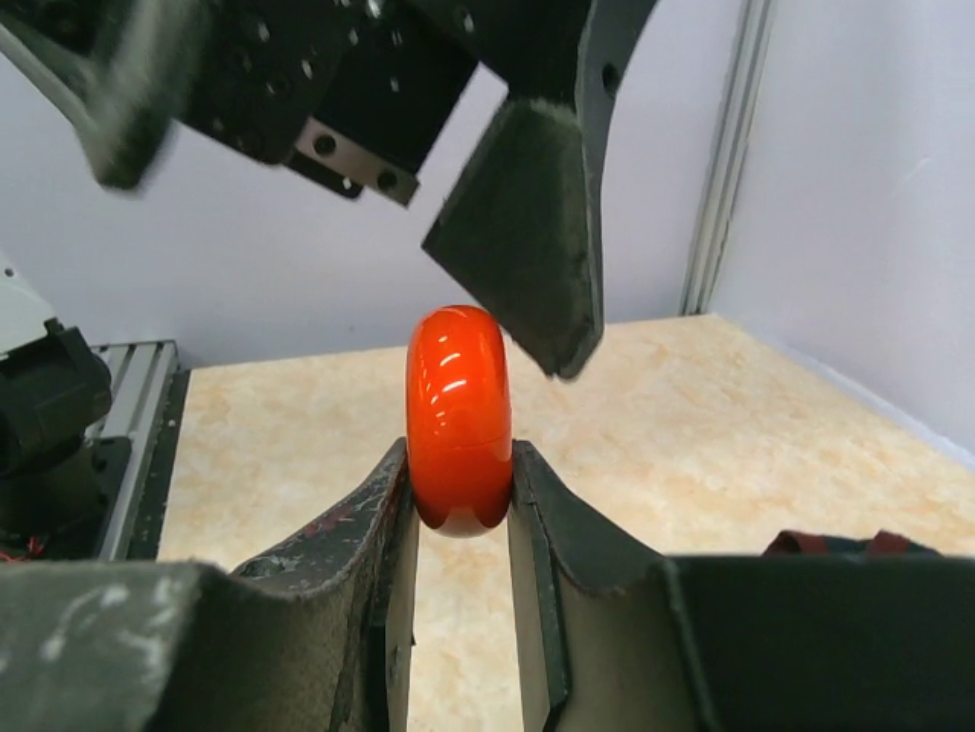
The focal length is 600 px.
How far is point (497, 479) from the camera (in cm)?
11.1
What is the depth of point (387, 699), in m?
0.080
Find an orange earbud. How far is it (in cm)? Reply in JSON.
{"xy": [459, 400], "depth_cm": 10.7}
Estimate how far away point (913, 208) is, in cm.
60.4
